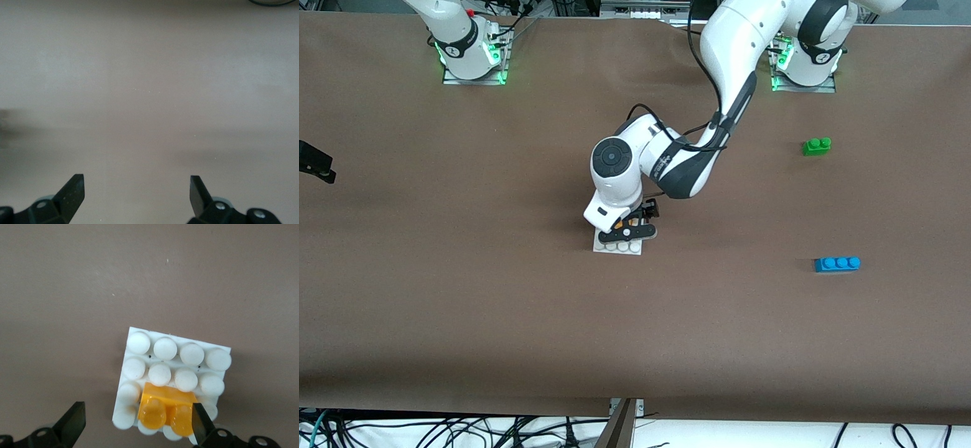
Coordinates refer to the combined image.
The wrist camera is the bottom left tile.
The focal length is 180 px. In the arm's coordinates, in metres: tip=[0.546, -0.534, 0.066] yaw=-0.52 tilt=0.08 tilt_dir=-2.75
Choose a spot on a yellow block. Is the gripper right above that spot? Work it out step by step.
Yellow block: pixel (167, 408)
Going straight down, the gripper lands at: (143, 386)
Gap right in the image ≈ 0.027 m
Gap up in the image ≈ -0.019 m
Image right, in the arm's axes = (cos(yaw), sin(yaw)) = (cos(-0.52), sin(-0.52)) = (0.868, -0.497)
Image up, in the arm's axes = (-sin(yaw), cos(yaw)) = (0.497, 0.868)
Move = gap right × image right + gap up × image up = 0.027 × (0.868, -0.497) + (-0.019) × (0.497, 0.868) = (0.014, -0.030) m
New position = tip + move = (0.546, -0.534) + (0.014, -0.030) = (0.560, -0.564) m
Length of the move = √(0.014² + (-0.030)²) = 0.033 m
Lined up (within 0.02 m)? 0.033 ≥ 0.02, so no
